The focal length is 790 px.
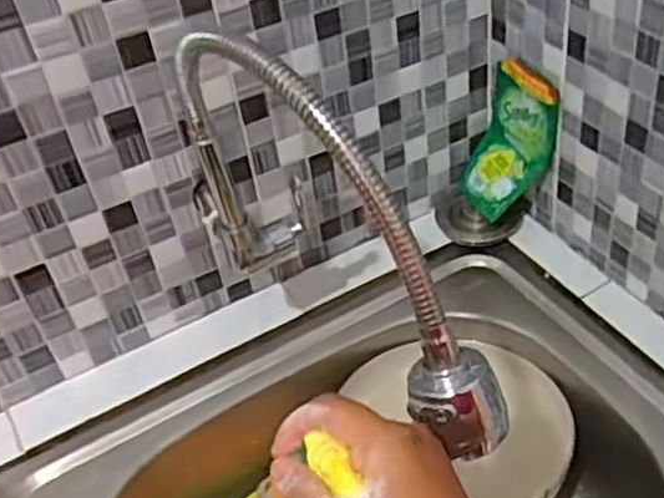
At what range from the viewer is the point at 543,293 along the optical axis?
70.6cm

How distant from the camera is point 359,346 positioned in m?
0.72

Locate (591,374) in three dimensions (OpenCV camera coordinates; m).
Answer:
(0.218, 0.105, 0.642)

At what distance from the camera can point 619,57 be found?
583 mm

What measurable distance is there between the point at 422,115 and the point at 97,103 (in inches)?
11.47

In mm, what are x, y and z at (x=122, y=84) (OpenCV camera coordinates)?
(-145, -116, 587)

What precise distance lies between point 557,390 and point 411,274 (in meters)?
0.33

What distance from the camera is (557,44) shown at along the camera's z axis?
2.111ft

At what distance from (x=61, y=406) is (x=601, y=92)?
505mm

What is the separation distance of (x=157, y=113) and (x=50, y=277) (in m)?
0.15

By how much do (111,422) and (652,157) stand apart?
476mm

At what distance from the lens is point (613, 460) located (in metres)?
0.62

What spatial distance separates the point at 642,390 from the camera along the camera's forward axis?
2.009 feet

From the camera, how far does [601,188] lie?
66.3cm

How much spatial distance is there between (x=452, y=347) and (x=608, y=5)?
0.32 meters

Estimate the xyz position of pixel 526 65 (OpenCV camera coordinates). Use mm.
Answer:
(173, -162, 687)

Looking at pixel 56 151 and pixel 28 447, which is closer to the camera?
pixel 56 151

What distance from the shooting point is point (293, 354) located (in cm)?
70.5

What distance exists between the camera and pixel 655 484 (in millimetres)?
575

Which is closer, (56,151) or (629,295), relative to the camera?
(56,151)
